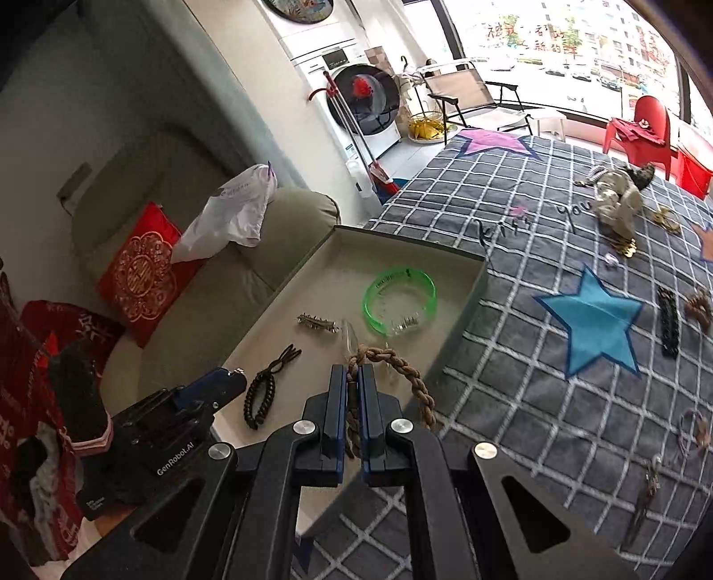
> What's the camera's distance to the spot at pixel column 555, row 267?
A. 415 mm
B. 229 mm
B
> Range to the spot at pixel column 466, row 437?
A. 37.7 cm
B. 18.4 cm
B
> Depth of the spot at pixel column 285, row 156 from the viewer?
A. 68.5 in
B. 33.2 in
B
